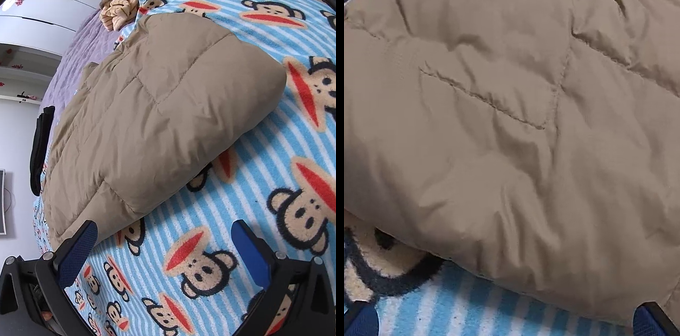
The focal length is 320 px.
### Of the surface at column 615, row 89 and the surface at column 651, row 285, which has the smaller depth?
surface at column 651, row 285

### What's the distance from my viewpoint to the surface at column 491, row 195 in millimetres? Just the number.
111

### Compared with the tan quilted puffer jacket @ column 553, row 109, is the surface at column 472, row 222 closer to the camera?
Yes

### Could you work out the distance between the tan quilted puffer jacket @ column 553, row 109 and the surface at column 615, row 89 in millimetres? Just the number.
34

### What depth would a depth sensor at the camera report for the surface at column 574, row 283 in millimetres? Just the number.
115

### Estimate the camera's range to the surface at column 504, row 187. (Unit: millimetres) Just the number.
115

